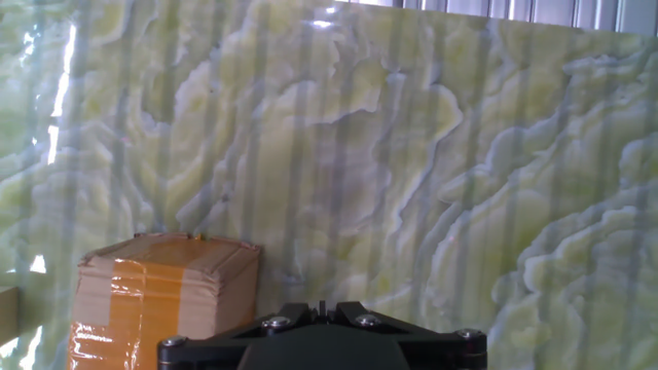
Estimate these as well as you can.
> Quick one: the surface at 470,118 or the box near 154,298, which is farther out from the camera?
The more distant is the surface at 470,118.
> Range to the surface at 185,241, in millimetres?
Depth: 396mm.
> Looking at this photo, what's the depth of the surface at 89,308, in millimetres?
I'd say 303mm.
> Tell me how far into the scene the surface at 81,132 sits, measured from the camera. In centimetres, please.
Roughly 41.0cm.
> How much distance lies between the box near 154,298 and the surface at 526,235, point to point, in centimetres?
About 31.4cm, straight-line.
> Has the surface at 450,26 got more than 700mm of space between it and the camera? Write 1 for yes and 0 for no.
0
